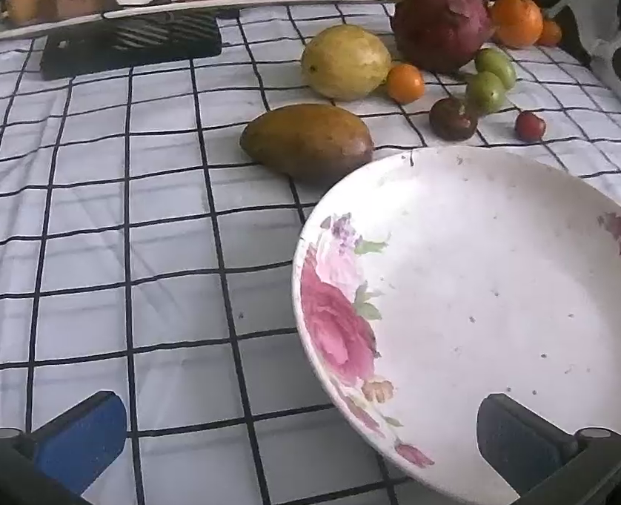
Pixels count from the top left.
Query: I want to know how far pixel (15, 457) is from the camera. A rough figure will do.
Result: 8cm.
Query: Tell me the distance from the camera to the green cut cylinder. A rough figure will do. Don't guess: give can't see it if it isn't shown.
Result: can't see it
Query: what is distance of the brown mango to the camera
A rough figure will do. Don't guess: give can't see it if it isn't shown.
Result: 30cm.
Query: Estimate the real-world distance between the purple dragon fruit near (441, 23) and pixel (404, 196). A rough figure will do. Don't guess: give can't see it if it isn't shown.
Result: 18cm.
Query: In the actual world, pixel (533, 349) is how far from pixel (254, 132)? A rough figure will do.
Result: 19cm.
